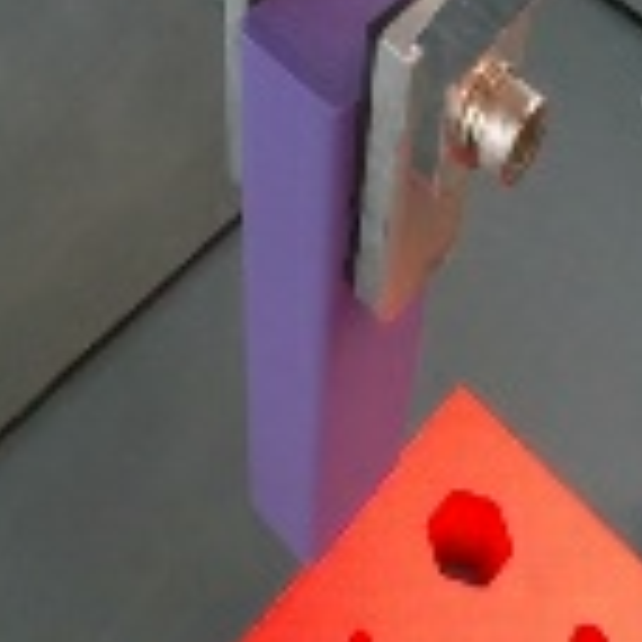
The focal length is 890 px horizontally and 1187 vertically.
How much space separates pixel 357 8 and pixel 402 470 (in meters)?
0.261

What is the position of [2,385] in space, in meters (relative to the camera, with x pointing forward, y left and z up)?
(0.438, 0.161, -0.025)

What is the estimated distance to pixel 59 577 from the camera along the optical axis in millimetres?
408

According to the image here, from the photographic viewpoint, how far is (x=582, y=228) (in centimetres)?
51.8

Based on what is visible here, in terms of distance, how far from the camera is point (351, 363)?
164mm

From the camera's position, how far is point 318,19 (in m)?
0.133

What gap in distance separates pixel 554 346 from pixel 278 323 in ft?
1.127

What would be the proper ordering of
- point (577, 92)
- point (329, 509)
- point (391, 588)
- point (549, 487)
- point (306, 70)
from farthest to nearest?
1. point (577, 92)
2. point (549, 487)
3. point (391, 588)
4. point (329, 509)
5. point (306, 70)

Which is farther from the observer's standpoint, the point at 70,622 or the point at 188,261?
the point at 188,261

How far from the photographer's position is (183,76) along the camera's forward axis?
1.609 feet

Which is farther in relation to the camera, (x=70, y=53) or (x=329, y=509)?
(x=70, y=53)

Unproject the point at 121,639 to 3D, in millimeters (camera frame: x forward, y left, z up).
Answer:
(394, 91, -109)

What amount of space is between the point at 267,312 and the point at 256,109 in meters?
0.034

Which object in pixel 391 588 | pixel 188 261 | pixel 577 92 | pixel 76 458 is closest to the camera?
pixel 391 588

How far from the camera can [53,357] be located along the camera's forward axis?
1.487ft

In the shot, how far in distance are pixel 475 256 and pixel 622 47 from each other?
177mm

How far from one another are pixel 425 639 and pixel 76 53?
0.283 metres

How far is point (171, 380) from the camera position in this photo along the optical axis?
18.22 inches

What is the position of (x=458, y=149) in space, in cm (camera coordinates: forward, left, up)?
(11.6, -1.8, 1.7)

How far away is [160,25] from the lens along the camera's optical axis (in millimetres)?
483

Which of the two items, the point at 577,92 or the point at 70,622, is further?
the point at 577,92

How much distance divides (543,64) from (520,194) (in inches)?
3.64

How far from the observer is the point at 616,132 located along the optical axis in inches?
21.89
